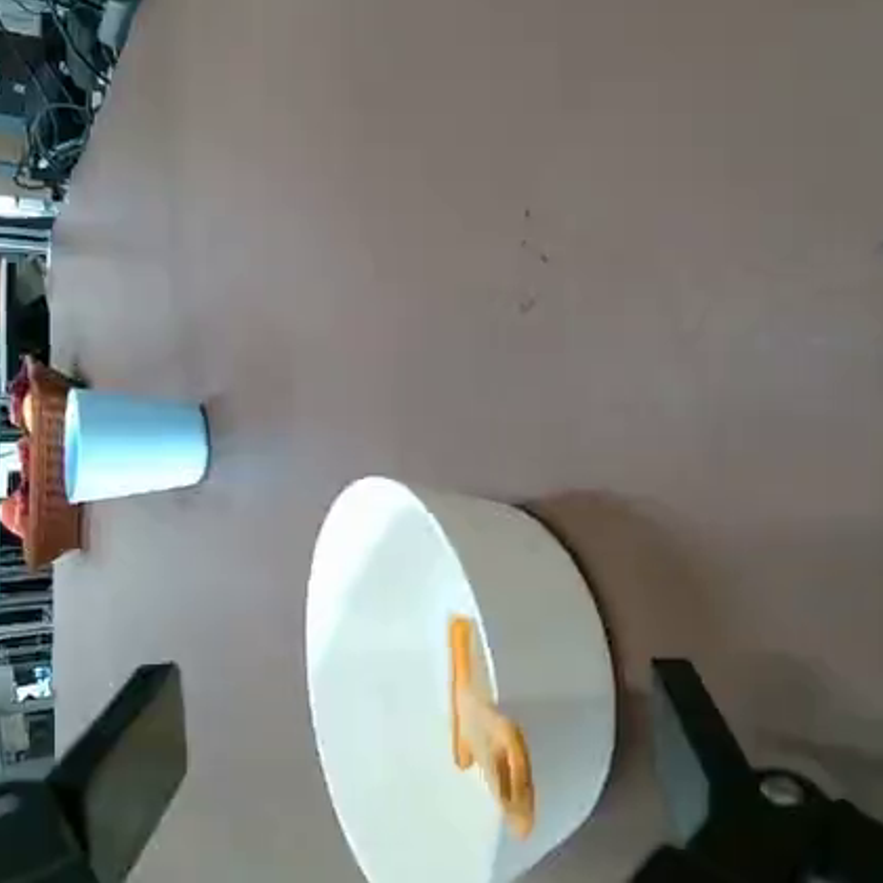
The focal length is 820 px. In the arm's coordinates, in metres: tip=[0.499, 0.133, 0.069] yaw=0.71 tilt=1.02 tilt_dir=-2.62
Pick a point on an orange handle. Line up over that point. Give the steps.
Orange handle: pixel (486, 736)
Where the gripper would land: (691, 616)
Gap right in the image ≈ -0.024 m
Gap up in the image ≈ -0.027 m
Image right, in the arm's axes = (cos(yaw), sin(yaw)) = (cos(0.71), sin(0.71)) = (0.758, 0.652)
Image up, in the arm's axes = (-sin(yaw), cos(yaw)) = (-0.652, 0.758)
Move = gap right × image right + gap up × image up = -0.024 × (0.758, 0.652) + (-0.027) × (-0.652, 0.758) = (-0.001, -0.036) m
New position = tip + move = (0.499, 0.133) + (-0.001, -0.036) = (0.498, 0.097) m
Distance to move = √((-0.001)² + (-0.036)²) = 0.036 m
Lined up before moving (within 0.02 m)? 0.036 ≥ 0.02, so no
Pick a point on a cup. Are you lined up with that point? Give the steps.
Cup: pixel (125, 442)
Where the gripper would land: (691, 616)
Gap right in the image ≈ -0.420 m
Gap up in the image ≈ 0.035 m
Image right, in the arm's axes = (cos(yaw), sin(yaw)) = (cos(0.71), sin(0.71)) = (0.758, 0.652)
Image up, in the arm's axes = (-sin(yaw), cos(yaw)) = (-0.652, 0.758)
Move = gap right × image right + gap up × image up = -0.420 × (0.758, 0.652) + 0.035 × (-0.652, 0.758) = (-0.341, -0.247) m
New position = tip + move = (0.499, 0.133) + (-0.341, -0.247) = (0.158, -0.114) m
Distance to move = √((-0.341)² + (-0.247)²) = 0.421 m
Lined up (within 0.02 m)? 0.421 ≥ 0.02, so no
